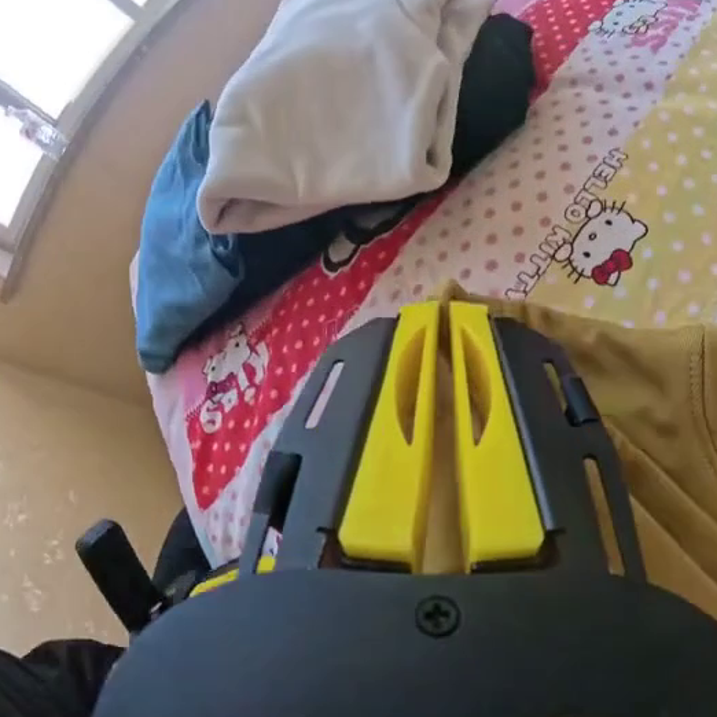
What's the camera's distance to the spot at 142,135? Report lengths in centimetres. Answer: about 107.0cm
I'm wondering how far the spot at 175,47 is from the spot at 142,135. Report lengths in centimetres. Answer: about 30.6cm
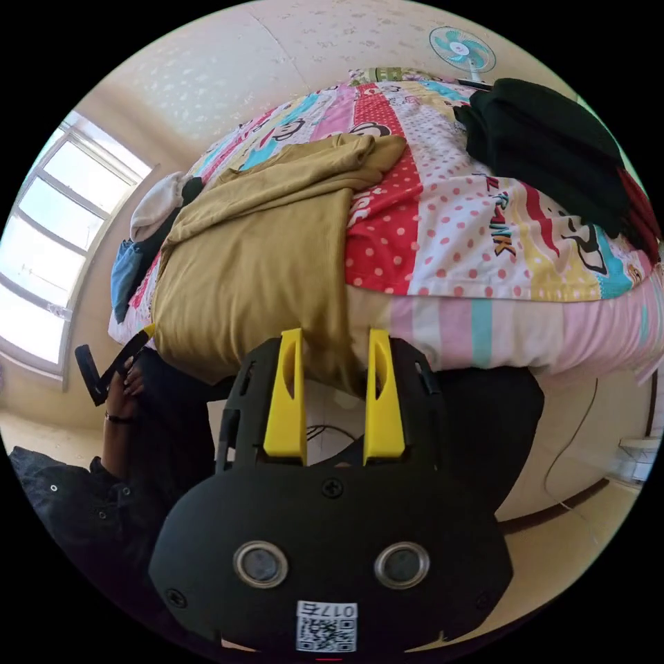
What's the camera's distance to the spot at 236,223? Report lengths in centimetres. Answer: about 27.9cm
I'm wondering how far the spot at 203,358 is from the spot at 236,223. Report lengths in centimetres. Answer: about 23.8cm
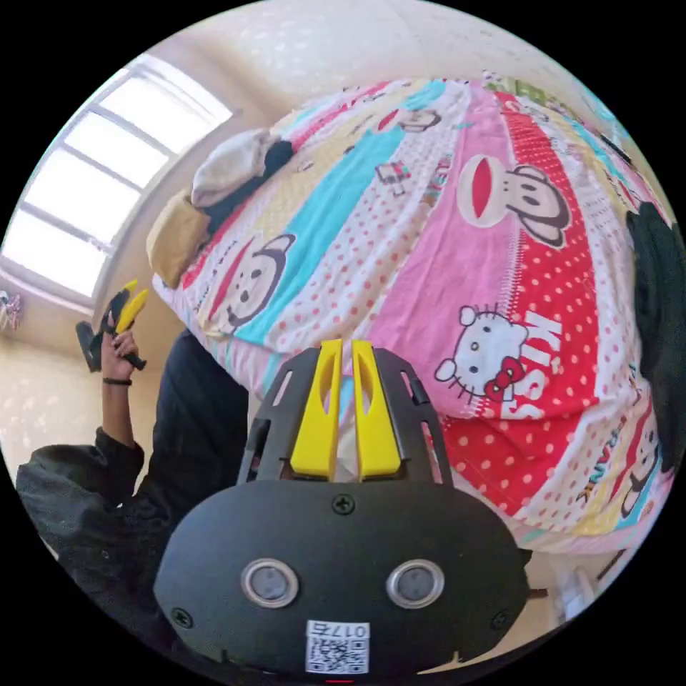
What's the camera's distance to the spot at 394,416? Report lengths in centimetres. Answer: about 7.4cm
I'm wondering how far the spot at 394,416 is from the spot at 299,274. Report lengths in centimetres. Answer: about 23.9cm
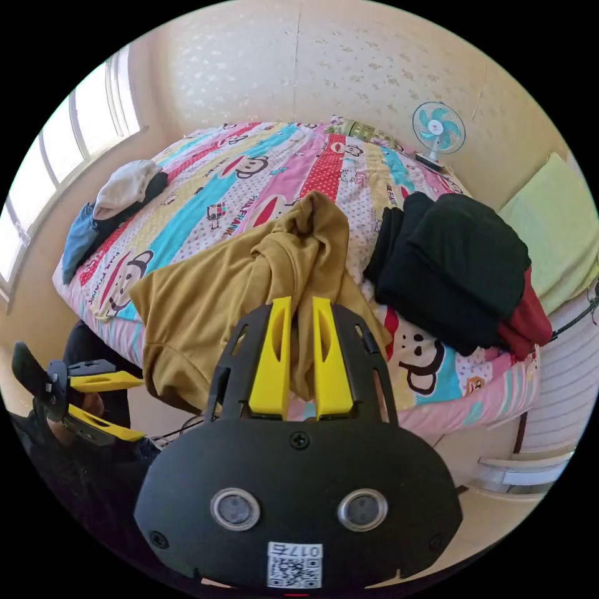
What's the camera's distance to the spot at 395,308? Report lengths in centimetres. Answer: about 29.3cm
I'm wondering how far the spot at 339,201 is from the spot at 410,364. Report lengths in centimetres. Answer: about 46.5cm
